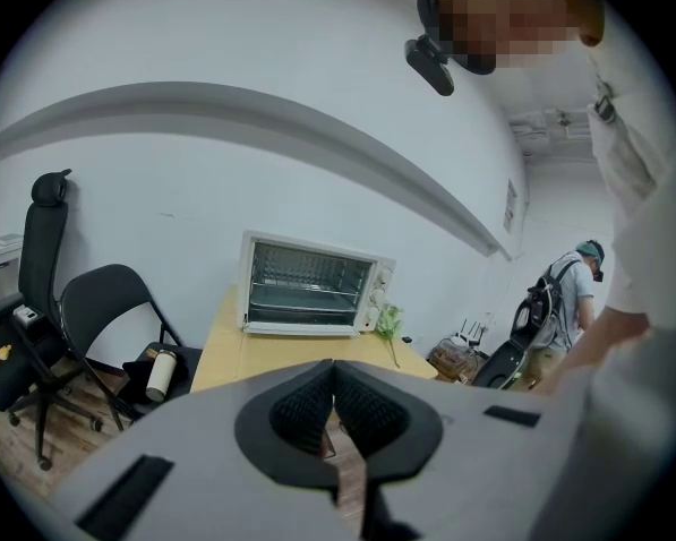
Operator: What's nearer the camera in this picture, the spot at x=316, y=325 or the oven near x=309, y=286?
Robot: The spot at x=316, y=325.
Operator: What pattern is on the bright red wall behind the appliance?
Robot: The wall is plain white, not red.
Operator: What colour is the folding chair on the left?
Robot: Black.
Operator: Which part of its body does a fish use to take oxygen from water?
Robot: A fish uses its gills to take oxygen from water.
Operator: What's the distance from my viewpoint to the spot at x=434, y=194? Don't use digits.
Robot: One thousand eight millimetres.
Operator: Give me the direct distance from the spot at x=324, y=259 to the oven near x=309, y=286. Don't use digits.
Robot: One hundred twenty-nine millimetres.
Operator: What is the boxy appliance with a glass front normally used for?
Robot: It is normally used for baking, toasting or heating food.
